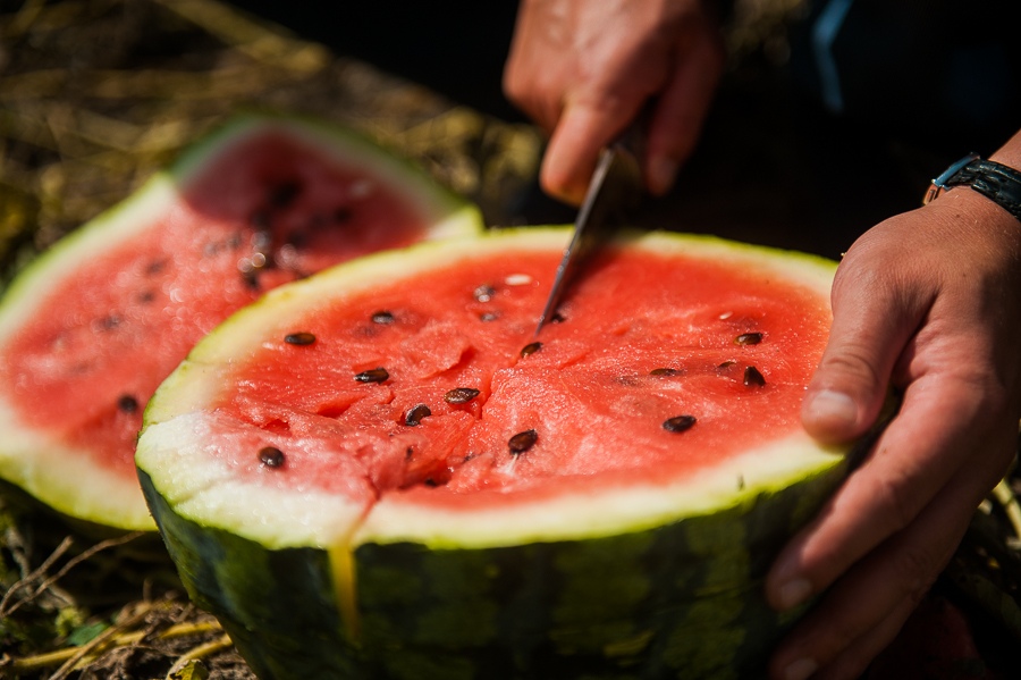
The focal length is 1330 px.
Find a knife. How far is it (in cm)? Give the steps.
Position in the image: (599, 213)
Edge pixels: (538, 334), (635, 127)
Size in pixels = sqrt((635 - 538)^2 + (334 - 127)^2) = 229 px
Physical size: about 9.0 cm
Distance from the camera = focal length * physical size / size in pixels = 1330 * 9.0 / 229 = 52.3 cm
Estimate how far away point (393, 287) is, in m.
0.50
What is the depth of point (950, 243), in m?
0.41
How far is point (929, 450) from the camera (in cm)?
37.8
